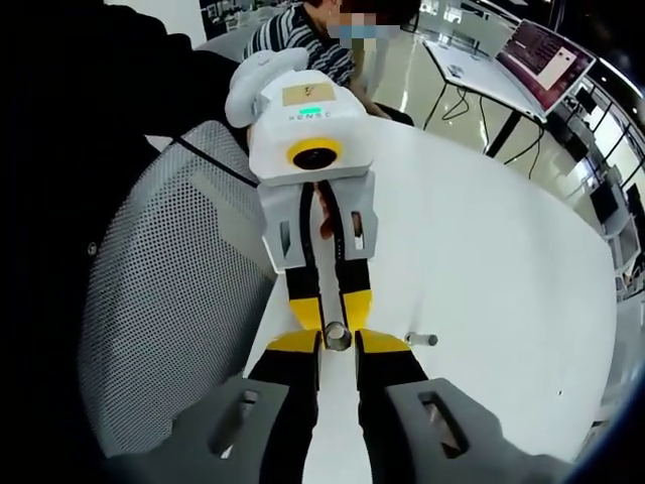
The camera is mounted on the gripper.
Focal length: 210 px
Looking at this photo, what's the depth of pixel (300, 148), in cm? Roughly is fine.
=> approximately 9 centimetres
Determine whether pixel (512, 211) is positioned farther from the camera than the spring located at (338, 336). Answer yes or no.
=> yes
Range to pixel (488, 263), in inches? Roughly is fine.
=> approximately 10 inches
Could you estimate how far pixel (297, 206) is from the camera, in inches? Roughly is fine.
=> approximately 6 inches
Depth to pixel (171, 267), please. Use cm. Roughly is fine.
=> approximately 15 centimetres
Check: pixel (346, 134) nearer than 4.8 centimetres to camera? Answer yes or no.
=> no
